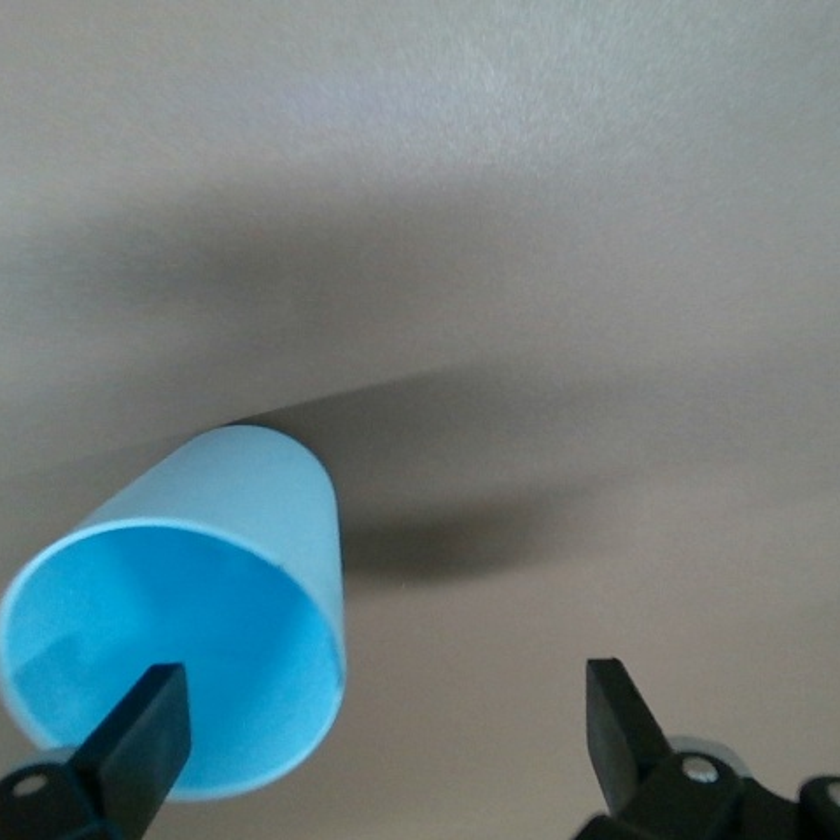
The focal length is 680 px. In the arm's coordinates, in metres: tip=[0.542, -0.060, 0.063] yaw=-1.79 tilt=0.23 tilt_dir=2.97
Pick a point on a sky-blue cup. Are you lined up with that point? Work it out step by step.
Sky-blue cup: at (207, 569)
Where the gripper would land: (397, 527)
Error right in the picture: about -0.062 m
Error up in the picture: about -0.006 m
Picture right, in the arm's axes = (cos(yaw), sin(yaw)) = (cos(-1.79), sin(-1.79)) = (-0.217, -0.976)
Picture up, in the arm's axes = (-sin(yaw), cos(yaw)) = (0.976, -0.217)
Move = error right * picture right + error up * picture up = -0.062 * (-0.217, -0.976) + (-0.006) * (0.976, -0.217) = (0.008, 0.062) m
Goal = tip + move = (0.542, -0.060) + (0.008, 0.062) = (0.550, 0.002) m
Length of the move = sqrt(0.008^2 + 0.062^2) = 0.063 m
Lined up (within 0.02 m)? 0.063 >= 0.02, so no
